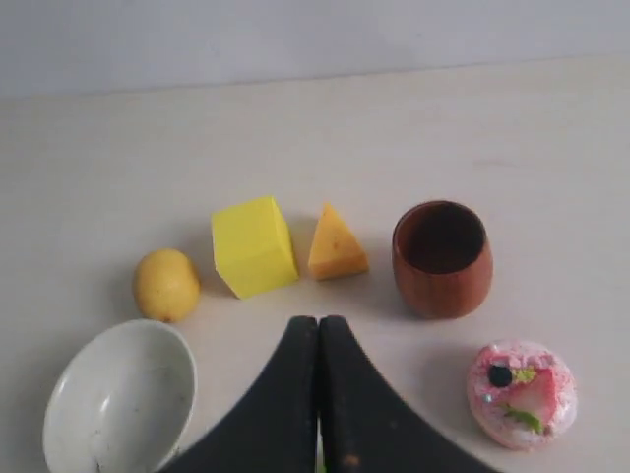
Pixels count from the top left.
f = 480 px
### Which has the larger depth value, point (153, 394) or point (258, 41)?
Point (258, 41)

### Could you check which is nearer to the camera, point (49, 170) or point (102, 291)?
Point (102, 291)

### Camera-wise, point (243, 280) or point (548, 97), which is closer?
Point (243, 280)

